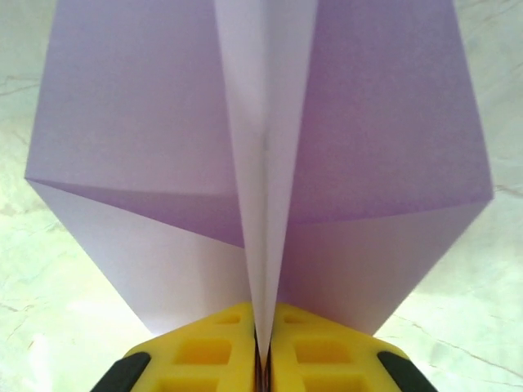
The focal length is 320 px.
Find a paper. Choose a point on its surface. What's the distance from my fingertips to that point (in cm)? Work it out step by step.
Where the fingertips would meet: pixel (262, 318), depth ≈ 9.3 cm
Paper: pixel (213, 136), depth ≈ 7.6 cm
Ahead = object depth − fingertip depth = 7.6 − 9.3 = -1.7 cm
Right of the fingertips ≈ -1.2 cm
Down from the fingertips ≈ -4.9 cm
Distance = √(ahead² + right² + down²) = √((-1.7)² + (-1.2)² + (-4.9)²) = 5.3 cm
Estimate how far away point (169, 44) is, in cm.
7.1
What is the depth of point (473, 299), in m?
0.100
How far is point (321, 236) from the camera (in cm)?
8.2
